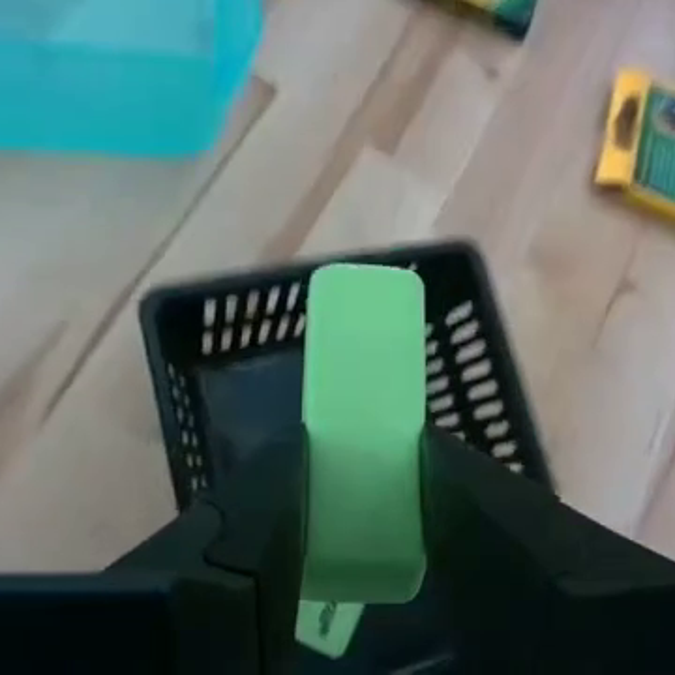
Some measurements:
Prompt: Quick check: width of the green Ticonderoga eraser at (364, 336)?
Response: 1.8 cm

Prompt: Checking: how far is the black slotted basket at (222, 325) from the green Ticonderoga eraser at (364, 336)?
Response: 10.2 cm

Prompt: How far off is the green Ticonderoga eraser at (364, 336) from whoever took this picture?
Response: 10.7 cm

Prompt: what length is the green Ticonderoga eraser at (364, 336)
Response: 5.8 cm

